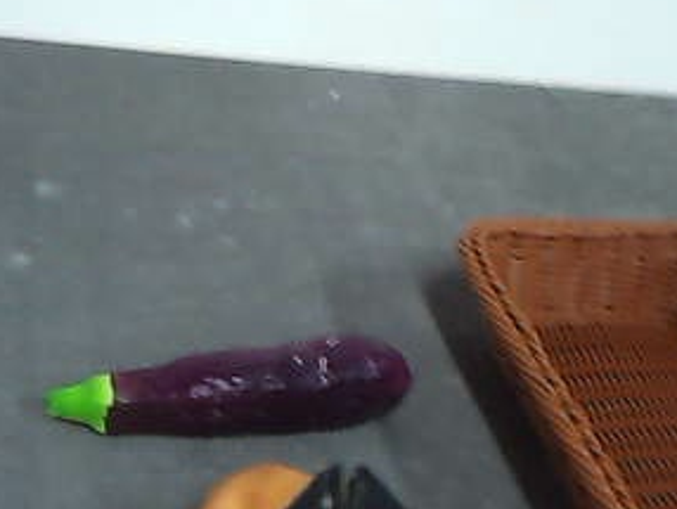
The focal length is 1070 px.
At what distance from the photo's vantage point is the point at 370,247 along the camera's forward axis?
0.663 meters

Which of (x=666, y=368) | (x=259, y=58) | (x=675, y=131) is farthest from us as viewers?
(x=675, y=131)

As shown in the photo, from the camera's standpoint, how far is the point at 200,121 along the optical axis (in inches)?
29.16

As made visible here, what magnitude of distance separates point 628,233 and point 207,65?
0.357m

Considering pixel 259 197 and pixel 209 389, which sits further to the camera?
pixel 259 197

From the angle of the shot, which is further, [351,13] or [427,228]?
[351,13]

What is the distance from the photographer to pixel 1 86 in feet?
2.360

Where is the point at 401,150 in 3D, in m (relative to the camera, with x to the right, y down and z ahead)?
(0.045, -0.075, 0.774)

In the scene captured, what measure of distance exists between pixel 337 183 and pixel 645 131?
319mm

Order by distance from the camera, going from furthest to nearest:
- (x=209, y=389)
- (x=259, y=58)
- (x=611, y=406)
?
(x=259, y=58)
(x=611, y=406)
(x=209, y=389)

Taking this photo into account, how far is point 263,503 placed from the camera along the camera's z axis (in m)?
0.404

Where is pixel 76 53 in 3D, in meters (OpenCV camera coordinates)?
(-0.189, -0.145, 0.782)

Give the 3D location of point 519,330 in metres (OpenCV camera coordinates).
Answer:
(0.088, 0.037, 0.517)

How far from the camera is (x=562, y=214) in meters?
0.751

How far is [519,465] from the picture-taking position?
53.1cm

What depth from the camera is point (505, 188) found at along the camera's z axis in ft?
2.502

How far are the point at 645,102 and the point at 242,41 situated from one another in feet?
1.187

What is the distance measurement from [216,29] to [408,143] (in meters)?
0.173

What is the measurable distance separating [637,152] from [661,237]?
10.08 inches

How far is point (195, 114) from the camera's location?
2.456 feet

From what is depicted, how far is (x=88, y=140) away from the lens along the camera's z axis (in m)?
0.687

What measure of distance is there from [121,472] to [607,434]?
0.248 m

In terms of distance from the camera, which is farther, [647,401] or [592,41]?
[592,41]
